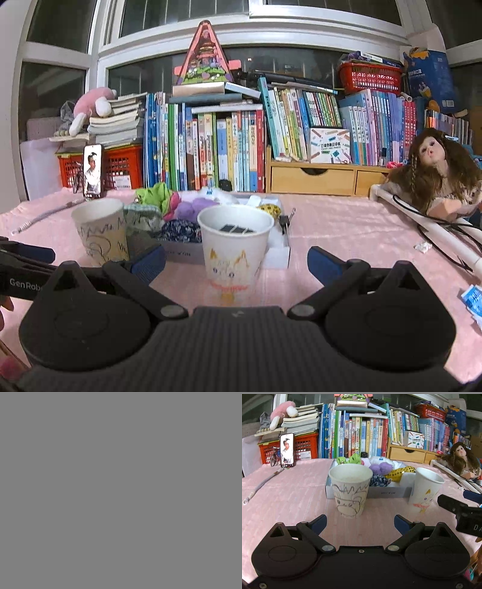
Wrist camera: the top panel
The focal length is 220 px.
how far away is the binder clip at pixel column 285, row 221 from the camera in this shot
(Unit: millimetres) Roughly is fine.
Answer:
I'd estimate 346mm.
Please compare the point at column 289, row 177 and the cat cup at pixel column 233, row 250 and say which is nearer to the camera.
Answer:
The cat cup at pixel column 233, row 250 sits closer.
For this image, is the point at column 73, row 54 less than 400mm away from the camera? Yes or no?
Answer:
no
